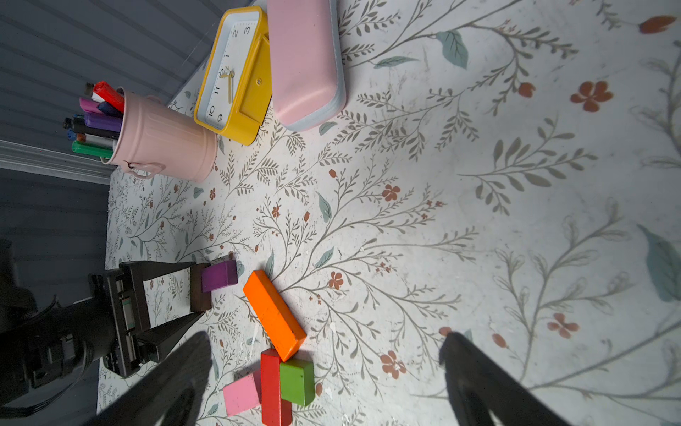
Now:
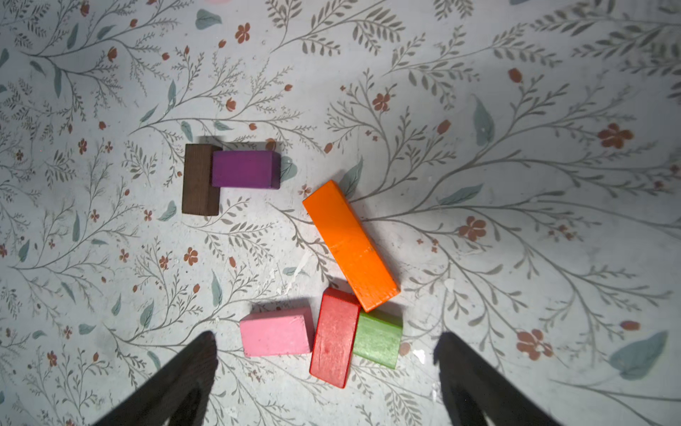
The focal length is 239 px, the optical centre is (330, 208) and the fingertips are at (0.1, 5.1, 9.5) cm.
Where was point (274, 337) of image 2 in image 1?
[240, 396]
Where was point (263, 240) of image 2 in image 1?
[234, 322]
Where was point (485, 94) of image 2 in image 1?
[321, 189]
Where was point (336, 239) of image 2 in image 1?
[261, 311]
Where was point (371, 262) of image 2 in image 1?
[280, 322]
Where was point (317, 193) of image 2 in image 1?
[248, 281]
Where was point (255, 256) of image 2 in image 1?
[231, 335]
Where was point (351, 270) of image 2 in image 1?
[271, 332]
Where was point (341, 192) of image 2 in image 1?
[262, 276]
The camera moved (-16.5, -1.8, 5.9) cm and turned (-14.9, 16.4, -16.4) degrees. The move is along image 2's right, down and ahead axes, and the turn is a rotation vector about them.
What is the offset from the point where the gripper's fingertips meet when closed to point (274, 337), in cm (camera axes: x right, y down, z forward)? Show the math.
Same point in image 1: (240, 396)
Lens distortion: small
With the camera's turn undone = (240, 396) rotated by (14.9, -16.4, 16.4) degrees = (126, 294)
Shift in x = 126 − 274 = -148 px
Pixels from centre = 126 − 330 = -204 px
Depth = (focal length × move right − pixels from centre × move ahead) / shift = (239 × (-16.5) − (-204) × 5.9) / (-148) = (-3943.5 − (-1203.6)) / (-148) = -2739.9 / (-148) = 18.5 cm
Right of the camera ≈ -4.3 cm
Down from the camera ≈ 9.3 cm
Offset = (right, down, depth) − fingertips = (-4.3, 9.3, 18.5) − (0.1, 5.1, 9.5) = (-4.4, 4.2, 9.0) cm
Between the fingers? no
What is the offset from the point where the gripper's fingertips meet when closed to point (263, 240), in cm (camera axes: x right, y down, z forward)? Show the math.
Same point in image 1: (234, 322)
Lens distortion: small
With the camera's turn undone = (234, 322) rotated by (14.9, -16.4, 16.4) degrees = (129, 223)
Shift in x = 129 − 263 = -134 px
Pixels from centre = 129 − 330 = -201 px
Depth = (focal length × move right − pixels from centre × move ahead) / shift = (239 × (-16.5) − (-201) × 5.9) / (-134) = (-3943.5 − (-1185.9)) / (-134) = -2757.6 / (-134) = 20.6 cm
Right of the camera ≈ -5.8 cm
Down from the camera ≈ 2.5 cm
Offset = (right, down, depth) − fingertips = (-5.8, 2.5, 20.6) − (0.1, 5.1, 9.5) = (-5.9, -2.6, 11.1) cm
Between the fingers? no
